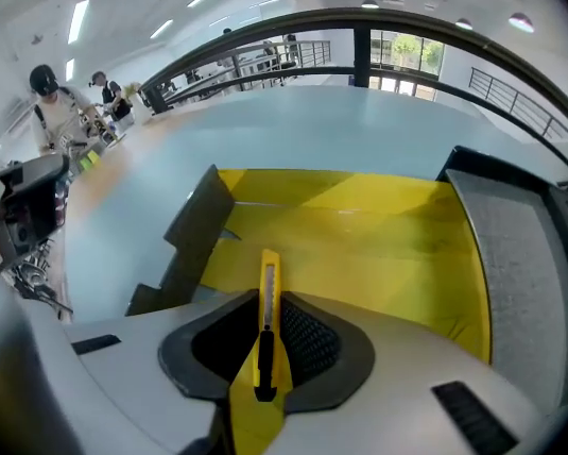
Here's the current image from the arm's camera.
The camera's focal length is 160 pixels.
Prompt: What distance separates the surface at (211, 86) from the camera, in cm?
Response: Roughly 75.3cm.

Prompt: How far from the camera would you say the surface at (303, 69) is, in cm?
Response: Roughly 55.0cm.

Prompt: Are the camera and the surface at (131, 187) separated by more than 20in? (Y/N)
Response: N.

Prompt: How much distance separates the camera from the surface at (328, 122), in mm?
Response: Roughly 252mm.

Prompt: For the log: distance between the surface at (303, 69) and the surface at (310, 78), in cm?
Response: Roughly 410.1cm.

